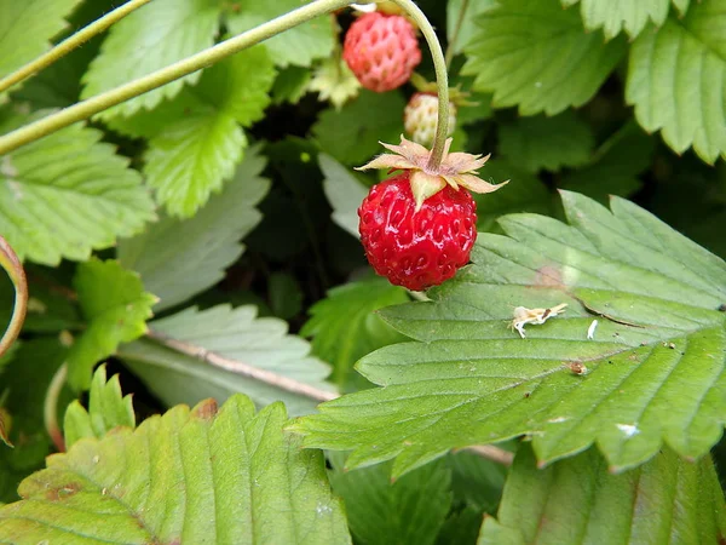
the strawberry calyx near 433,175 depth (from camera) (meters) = 0.102
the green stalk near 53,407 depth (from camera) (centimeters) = 12.7
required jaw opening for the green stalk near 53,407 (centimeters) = 0.2
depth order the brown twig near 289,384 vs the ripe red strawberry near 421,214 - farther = brown twig
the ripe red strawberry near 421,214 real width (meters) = 0.012
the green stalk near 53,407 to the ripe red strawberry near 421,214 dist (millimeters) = 57
